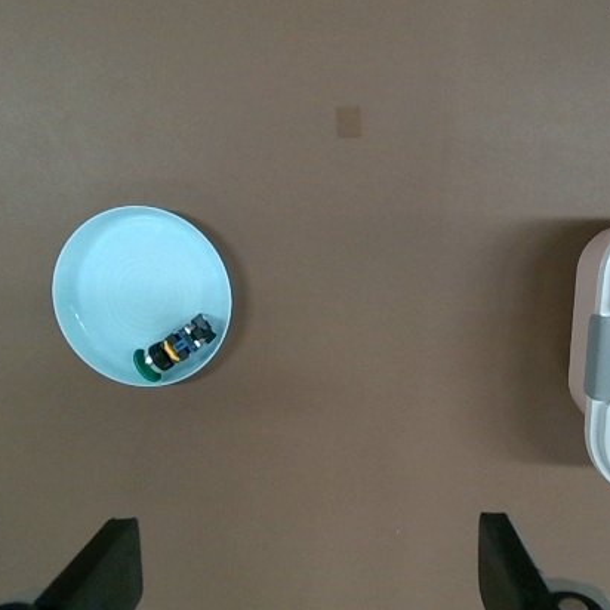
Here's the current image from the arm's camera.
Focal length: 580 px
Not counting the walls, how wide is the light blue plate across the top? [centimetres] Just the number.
17

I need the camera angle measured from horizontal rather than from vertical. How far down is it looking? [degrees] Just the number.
78

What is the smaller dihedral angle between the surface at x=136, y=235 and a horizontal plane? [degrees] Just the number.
2

